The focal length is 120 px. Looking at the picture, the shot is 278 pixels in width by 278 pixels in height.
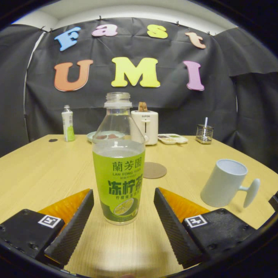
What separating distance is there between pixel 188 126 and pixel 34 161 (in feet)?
3.089

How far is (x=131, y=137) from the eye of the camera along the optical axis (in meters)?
0.123

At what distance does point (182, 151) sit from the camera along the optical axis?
0.515 meters

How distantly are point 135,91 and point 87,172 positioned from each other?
67.6 cm

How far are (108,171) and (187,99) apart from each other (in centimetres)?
89.0

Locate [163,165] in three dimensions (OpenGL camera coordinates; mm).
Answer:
(77, -93, -379)

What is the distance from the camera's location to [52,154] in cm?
38.4

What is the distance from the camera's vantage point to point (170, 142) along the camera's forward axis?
1.942ft

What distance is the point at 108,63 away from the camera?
70.2 cm

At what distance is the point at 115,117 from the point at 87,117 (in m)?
0.731

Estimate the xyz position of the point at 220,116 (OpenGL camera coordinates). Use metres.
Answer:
(0.706, 0.222, -0.877)

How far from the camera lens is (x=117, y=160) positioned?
11.5 centimetres

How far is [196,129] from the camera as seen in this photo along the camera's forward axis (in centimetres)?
88.6

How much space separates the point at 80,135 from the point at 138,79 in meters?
0.580

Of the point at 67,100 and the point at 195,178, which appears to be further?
the point at 67,100

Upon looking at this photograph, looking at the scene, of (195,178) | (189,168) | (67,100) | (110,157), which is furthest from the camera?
(67,100)

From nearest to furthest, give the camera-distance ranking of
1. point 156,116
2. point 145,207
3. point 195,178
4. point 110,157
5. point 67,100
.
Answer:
point 110,157, point 145,207, point 195,178, point 156,116, point 67,100

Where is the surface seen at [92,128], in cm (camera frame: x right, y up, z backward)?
(-30.8, 8.6, -78.8)

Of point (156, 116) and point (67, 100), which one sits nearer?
point (156, 116)

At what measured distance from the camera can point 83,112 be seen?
0.754 meters

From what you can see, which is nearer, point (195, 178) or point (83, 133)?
point (195, 178)

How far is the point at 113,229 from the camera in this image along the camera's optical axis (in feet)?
0.437

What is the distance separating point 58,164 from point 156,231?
34.0 centimetres
